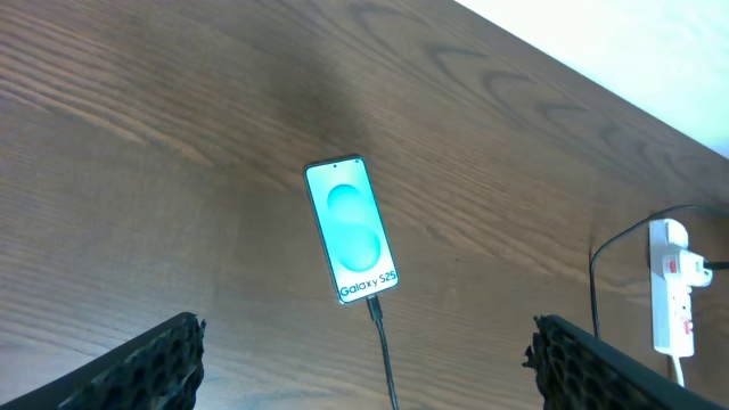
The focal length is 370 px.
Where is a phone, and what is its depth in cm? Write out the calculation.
Location: (355, 244)
Edge pixels: (330, 159), (370, 294)
Size in the image = √((370 − 330)² + (294 − 159)²) = 141 px
Physical size ≈ 14.8 cm
Depth = focal length × physical size / size in the image = 370 × 14.8 / 141 = 38.8 cm
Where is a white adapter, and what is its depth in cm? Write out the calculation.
Location: (679, 272)
Edge pixels: (679, 223), (683, 357)
Size in the image = √((683 − 679)² + (357 − 223)²) = 134 px
Physical size ≈ 20.4 cm
Depth = focal length × physical size / size in the image = 370 × 20.4 / 134 = 56.3 cm
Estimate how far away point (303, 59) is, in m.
0.42
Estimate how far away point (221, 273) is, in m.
0.34
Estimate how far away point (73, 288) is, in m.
0.29
